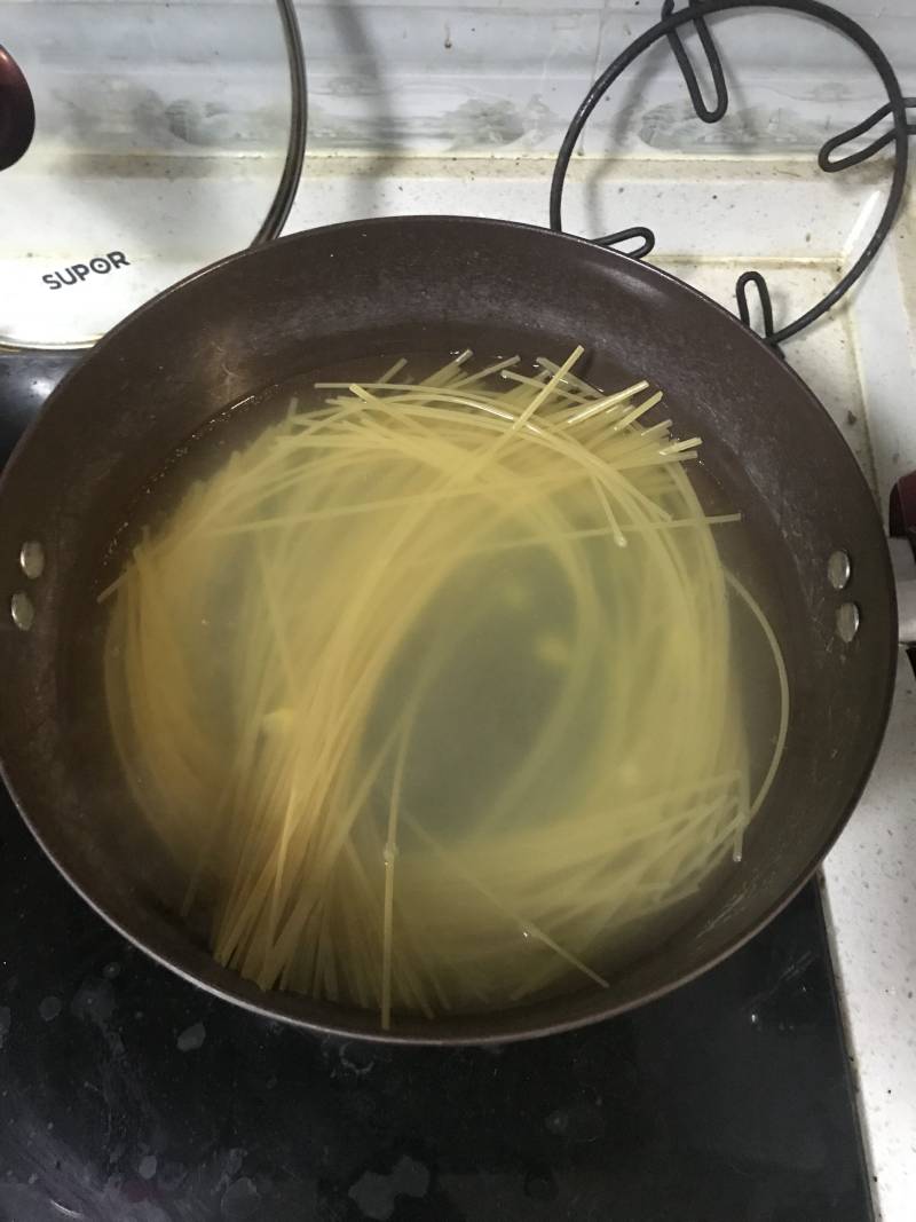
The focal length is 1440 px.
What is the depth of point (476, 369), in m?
0.570
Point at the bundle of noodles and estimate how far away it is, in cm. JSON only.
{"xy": [437, 687], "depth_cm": 52.4}
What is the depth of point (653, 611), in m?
0.534
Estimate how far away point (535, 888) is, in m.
0.499
